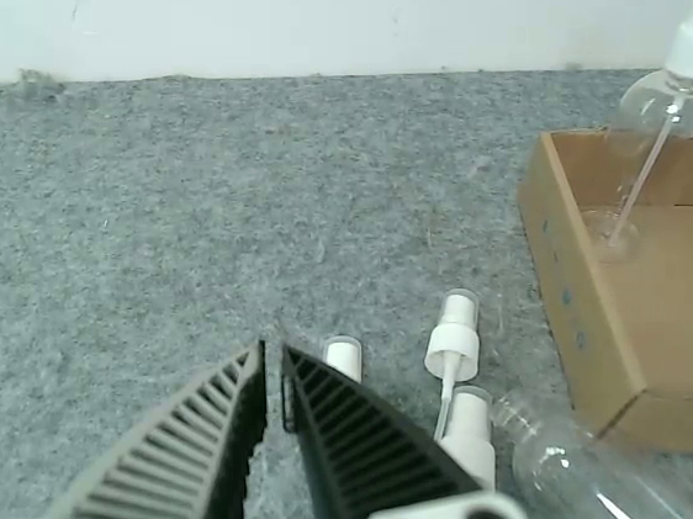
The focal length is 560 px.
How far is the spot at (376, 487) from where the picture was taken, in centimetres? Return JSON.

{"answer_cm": 8.8}

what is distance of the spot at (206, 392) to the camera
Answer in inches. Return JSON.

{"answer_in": 4.3}

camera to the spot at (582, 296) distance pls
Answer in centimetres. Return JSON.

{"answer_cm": 22.1}

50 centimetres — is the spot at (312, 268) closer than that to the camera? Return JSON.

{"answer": true}

